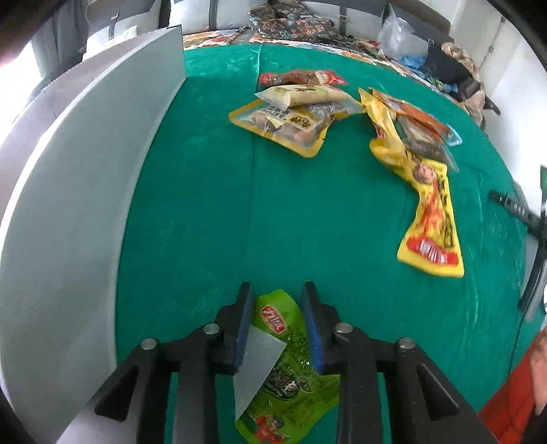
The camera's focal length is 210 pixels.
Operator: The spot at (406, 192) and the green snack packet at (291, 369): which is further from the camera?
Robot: The spot at (406, 192)
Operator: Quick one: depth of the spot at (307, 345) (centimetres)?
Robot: 11.4 centimetres
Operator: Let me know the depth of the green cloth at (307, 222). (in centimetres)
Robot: 15.2 centimetres
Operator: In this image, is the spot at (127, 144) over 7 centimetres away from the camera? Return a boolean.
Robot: True
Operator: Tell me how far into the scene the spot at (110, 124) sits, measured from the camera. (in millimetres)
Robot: 104 millimetres
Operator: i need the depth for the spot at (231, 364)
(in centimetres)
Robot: 6.3 centimetres
